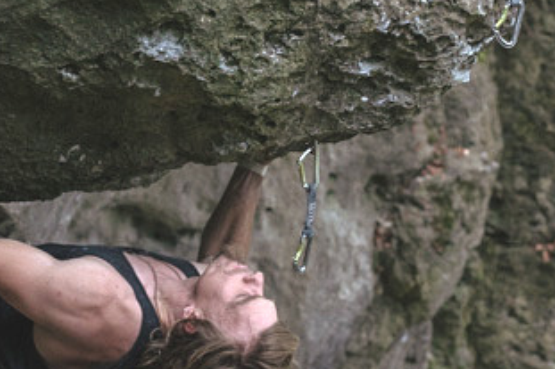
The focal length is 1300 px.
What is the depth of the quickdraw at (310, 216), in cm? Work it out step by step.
Edges: (309, 145), (303, 273)
Physical size ~ 36.8 cm
Apparent size = sqrt((309 - 303)**2 + (273 - 145)**2) = 128 px
Distance from the camera = focal length * physical size / apparent size = 1300 * 36.8 / 128 = 373.7 cm
